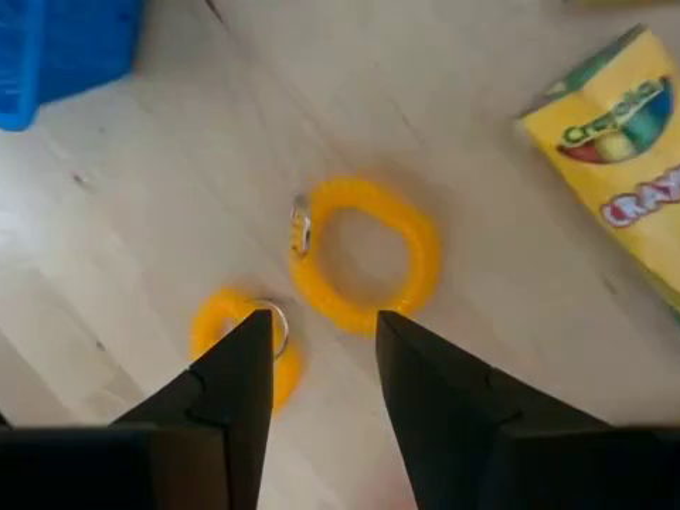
What horizontal-and-vertical displacement aligns the gripper with the yellow Crayola crayon box at 656,169?
Right by 0.077 m, up by 0.036 m.
How far does the TCP still need to travel forward to reach the level of the yellow Crayola crayon box at 656,169?
0.013 m.
